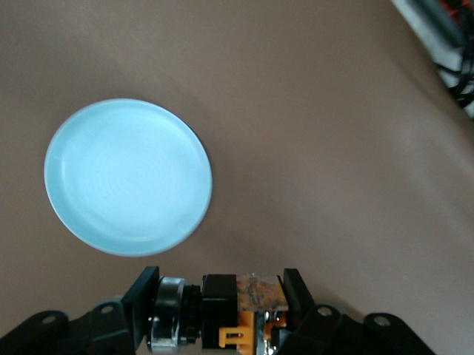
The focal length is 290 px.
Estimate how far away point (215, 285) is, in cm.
14.3
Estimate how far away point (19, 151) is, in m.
0.323
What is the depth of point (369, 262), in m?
0.423
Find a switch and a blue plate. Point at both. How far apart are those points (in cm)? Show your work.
Switch: at (248, 303), depth ~ 13.2 cm
Blue plate: at (127, 178), depth ~ 34.1 cm
Offset in the image plane ~ 15.0 cm
Depth offset = 34.1 - 13.2 = 20.9 cm
Total distance = sqrt(offset in the image plane**2 + depth offset**2) = sqrt(15.0**2 + 20.9**2) = 25.7 cm
